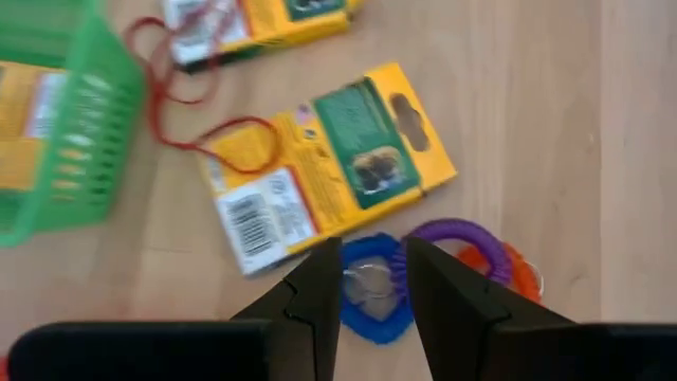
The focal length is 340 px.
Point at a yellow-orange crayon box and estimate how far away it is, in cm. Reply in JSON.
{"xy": [363, 162], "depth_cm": 16.9}
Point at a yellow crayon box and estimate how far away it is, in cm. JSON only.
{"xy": [32, 84], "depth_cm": 18.7}
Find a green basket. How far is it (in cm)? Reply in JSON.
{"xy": [57, 35], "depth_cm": 17.0}
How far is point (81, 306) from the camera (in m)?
0.180
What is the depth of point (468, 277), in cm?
7.5
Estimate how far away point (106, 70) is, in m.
0.161
